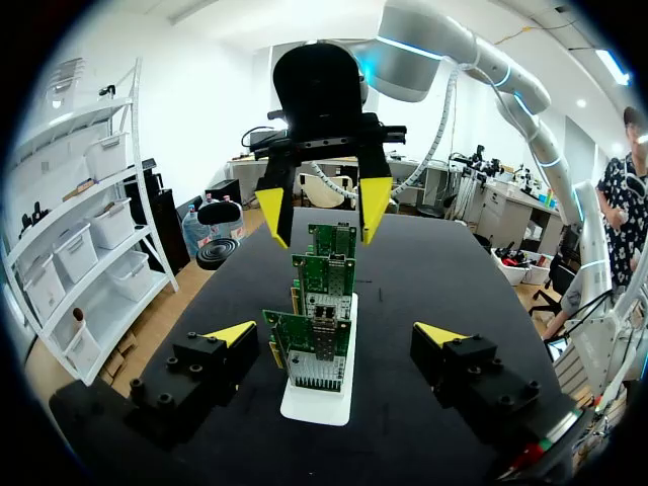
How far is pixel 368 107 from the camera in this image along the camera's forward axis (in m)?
2.416

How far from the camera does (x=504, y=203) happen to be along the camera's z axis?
1376 millimetres

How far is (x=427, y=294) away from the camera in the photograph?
0.378 metres

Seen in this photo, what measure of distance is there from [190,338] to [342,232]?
223mm

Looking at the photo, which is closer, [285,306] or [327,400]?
[327,400]

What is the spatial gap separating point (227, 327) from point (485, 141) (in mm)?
3437

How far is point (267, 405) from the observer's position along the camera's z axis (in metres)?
0.196

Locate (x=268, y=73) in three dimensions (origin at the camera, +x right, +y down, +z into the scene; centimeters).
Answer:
(-98.4, -263.9, 231.0)

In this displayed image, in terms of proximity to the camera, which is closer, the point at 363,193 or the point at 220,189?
the point at 363,193

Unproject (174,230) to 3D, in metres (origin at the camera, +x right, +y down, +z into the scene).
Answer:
(-1.361, -0.148, 1.448)

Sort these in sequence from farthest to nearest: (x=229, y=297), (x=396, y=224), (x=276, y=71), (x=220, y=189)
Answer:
(x=220, y=189) > (x=396, y=224) > (x=229, y=297) > (x=276, y=71)

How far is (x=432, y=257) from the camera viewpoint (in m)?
0.489

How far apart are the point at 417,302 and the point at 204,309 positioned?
388 mm

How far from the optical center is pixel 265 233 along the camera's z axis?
0.581 metres

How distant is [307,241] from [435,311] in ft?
1.148

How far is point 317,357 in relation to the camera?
0.159 meters

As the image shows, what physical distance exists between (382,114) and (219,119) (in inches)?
84.81

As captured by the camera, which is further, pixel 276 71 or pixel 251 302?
pixel 251 302

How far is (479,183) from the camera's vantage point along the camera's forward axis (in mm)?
1804

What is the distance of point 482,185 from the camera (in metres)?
1.689

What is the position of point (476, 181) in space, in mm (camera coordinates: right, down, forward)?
(1535, -710, 1844)

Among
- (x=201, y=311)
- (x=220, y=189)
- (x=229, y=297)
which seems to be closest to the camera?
(x=201, y=311)

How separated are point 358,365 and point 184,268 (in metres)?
1.931
